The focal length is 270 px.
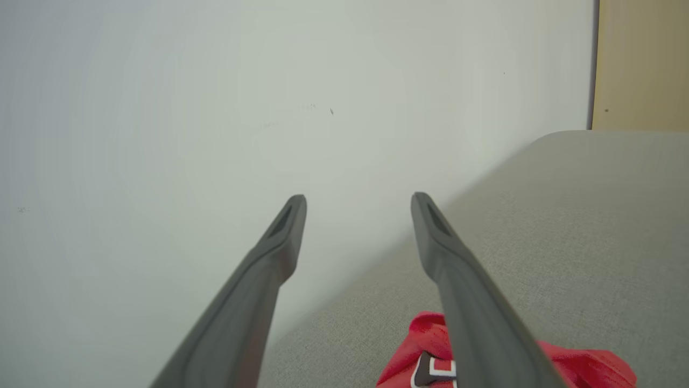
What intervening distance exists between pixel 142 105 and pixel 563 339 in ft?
1.35

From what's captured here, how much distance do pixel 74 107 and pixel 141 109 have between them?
0.05m

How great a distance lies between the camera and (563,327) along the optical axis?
208 mm

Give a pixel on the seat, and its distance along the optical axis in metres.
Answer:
[565,242], 0.284 metres

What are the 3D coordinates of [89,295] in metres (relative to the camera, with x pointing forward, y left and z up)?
(0.270, 0.273, -0.112)

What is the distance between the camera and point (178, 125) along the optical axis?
266 mm

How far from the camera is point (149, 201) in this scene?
274mm

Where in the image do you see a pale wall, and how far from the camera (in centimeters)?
(215, 108), 28.0 centimeters

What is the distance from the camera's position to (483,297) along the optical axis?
0.07m

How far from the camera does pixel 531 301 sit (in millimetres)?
233

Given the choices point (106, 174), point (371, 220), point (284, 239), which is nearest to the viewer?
point (284, 239)

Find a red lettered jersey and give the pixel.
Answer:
[592,369]

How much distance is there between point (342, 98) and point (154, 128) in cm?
21.9

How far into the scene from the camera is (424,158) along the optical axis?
49.5cm

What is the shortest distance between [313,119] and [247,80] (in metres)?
0.09

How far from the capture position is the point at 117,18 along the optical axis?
0.700 feet

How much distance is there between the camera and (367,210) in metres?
0.46

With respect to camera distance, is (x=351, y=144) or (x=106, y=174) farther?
(x=351, y=144)

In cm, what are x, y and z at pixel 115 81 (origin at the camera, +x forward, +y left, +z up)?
(22.6, 20.3, 9.6)

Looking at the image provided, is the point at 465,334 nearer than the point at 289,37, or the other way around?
the point at 465,334
